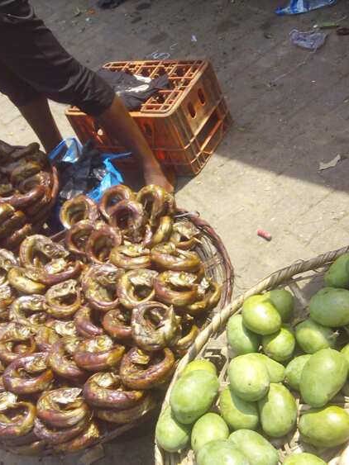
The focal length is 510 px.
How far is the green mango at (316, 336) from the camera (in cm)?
239.6
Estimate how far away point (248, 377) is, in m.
2.203
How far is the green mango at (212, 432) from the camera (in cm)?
220.9
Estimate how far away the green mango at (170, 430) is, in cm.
224.8
